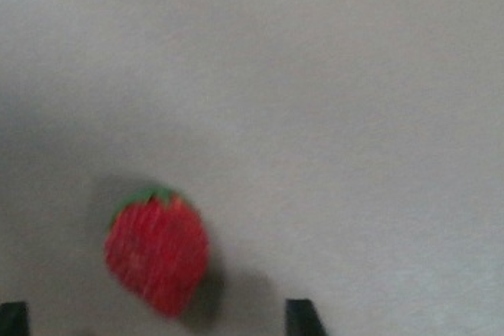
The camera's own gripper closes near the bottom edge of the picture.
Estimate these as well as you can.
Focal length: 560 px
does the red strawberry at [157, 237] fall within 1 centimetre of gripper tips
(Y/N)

N.

